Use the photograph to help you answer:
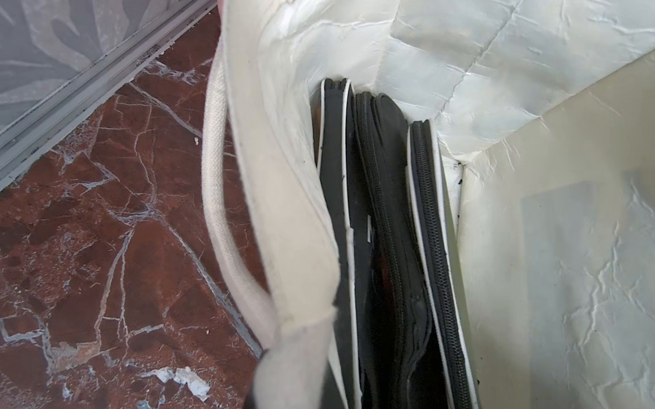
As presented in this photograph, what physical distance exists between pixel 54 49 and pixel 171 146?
0.541ft

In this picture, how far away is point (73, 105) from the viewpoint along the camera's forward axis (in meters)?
0.279

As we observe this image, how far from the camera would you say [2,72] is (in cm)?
25.3

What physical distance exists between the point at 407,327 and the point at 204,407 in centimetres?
18.9

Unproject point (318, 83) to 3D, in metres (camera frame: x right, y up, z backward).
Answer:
(-0.006, 0.062, -0.163)

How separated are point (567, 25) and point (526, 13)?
2.0 centimetres

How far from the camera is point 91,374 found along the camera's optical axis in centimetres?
21.5

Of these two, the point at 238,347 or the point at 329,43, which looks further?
the point at 238,347

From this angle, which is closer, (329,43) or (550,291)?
(329,43)

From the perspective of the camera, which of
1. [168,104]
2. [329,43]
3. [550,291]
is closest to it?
[329,43]

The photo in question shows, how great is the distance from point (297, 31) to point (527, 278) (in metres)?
0.227

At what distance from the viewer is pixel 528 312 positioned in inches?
9.18

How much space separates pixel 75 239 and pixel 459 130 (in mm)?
345

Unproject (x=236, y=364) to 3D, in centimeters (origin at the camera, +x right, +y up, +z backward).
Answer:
(-7.9, -12.8, -25.6)

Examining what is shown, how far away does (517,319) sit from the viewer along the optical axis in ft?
0.779

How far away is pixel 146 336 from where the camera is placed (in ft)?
0.776

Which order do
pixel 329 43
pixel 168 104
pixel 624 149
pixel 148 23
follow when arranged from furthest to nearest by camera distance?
pixel 148 23
pixel 168 104
pixel 624 149
pixel 329 43

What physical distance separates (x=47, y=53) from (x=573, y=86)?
46.2 centimetres

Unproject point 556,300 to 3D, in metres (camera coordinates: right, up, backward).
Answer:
(0.147, -0.058, -0.219)

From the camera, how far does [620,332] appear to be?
19.0cm

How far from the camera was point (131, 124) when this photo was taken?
0.290m

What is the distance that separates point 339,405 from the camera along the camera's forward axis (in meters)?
0.066

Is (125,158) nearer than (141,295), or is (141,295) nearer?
(141,295)
